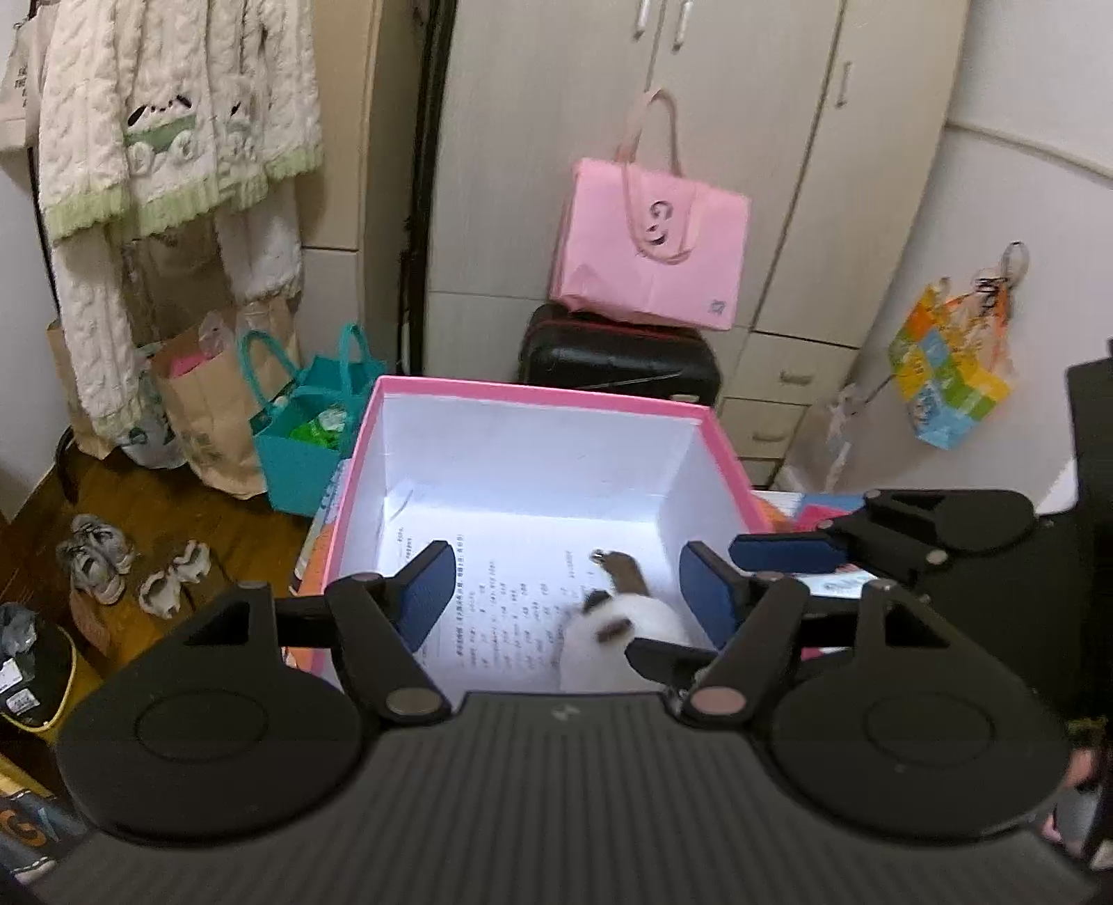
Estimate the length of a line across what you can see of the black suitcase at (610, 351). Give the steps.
Actual size ≈ 34.8 cm
Edges: (522, 341), (715, 363)
Size in the image = √((715 − 522)² + (363 − 341)²) = 194 px
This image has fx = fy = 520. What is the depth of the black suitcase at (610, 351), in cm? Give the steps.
Depth = focal length × actual size / size in the image = 520 × 34.8 / 194 = 93.3 cm
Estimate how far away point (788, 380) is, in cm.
119.7
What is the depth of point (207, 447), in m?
0.82
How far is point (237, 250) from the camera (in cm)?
84.9
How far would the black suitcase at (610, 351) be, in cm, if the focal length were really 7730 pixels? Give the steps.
Depth = focal length × actual size / size in the image = 7730 × 34.8 / 194 = 1386.6 cm
